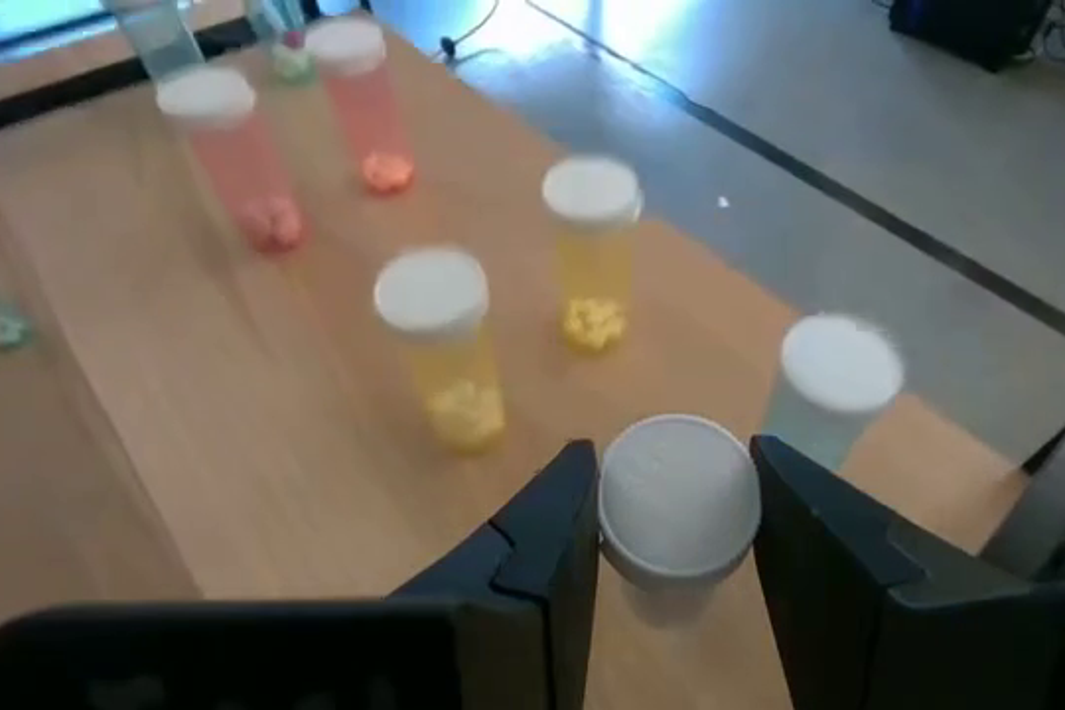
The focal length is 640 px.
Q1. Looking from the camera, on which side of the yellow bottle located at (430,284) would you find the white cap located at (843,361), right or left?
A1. right

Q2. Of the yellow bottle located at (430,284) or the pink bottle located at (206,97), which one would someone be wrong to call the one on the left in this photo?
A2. the yellow bottle

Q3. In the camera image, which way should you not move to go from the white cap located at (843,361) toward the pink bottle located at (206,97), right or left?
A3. right

